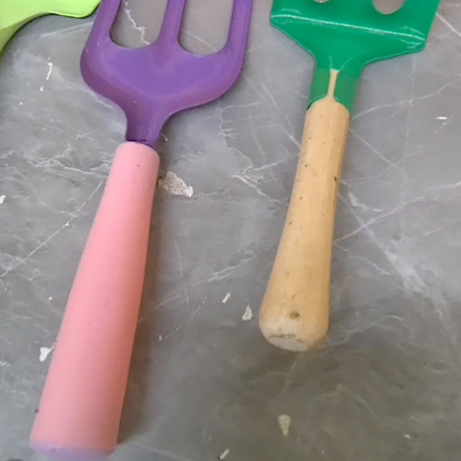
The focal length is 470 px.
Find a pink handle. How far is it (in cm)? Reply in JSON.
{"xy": [78, 417], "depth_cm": 14.3}
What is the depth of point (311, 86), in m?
0.210
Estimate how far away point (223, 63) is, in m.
0.211
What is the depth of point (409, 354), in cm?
16.9
